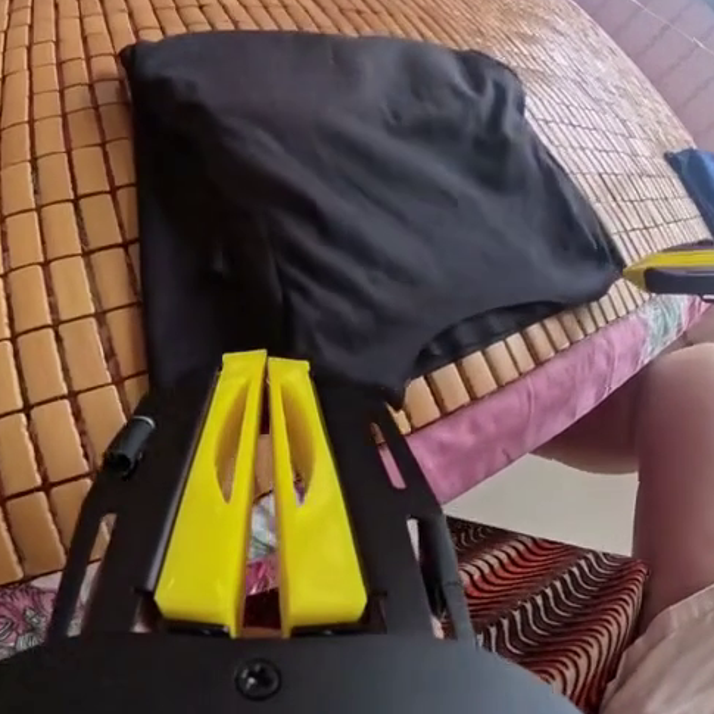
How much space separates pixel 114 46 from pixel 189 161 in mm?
176

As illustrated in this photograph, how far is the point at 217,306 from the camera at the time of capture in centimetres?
20.2

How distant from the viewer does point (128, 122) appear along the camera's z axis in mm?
220

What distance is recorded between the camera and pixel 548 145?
16.15 inches

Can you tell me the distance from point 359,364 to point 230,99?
170 mm

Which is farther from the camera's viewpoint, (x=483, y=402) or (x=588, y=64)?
(x=588, y=64)

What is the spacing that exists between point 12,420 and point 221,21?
0.378m

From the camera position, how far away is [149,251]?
0.196m

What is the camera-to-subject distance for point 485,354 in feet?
0.872

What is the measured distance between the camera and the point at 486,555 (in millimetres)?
389

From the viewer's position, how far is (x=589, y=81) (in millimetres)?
578

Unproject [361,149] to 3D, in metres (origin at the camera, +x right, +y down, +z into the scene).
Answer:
(0.007, -0.130, 0.244)

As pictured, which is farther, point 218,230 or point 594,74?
point 594,74

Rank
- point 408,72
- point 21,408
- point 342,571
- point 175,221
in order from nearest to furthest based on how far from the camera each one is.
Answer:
point 342,571, point 21,408, point 175,221, point 408,72

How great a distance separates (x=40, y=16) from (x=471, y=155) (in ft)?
1.323

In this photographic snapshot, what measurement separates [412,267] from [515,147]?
6.91 inches

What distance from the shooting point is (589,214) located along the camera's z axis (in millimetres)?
356

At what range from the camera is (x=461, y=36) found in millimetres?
442

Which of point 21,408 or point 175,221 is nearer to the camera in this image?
point 21,408

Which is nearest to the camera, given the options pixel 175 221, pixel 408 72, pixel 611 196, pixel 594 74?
pixel 175 221

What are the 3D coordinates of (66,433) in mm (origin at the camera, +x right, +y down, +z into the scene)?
(-133, 37, 159)

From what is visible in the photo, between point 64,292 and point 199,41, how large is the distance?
0.191 m

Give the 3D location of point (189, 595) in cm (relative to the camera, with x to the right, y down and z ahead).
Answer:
(-2.6, 4.0, 5.8)
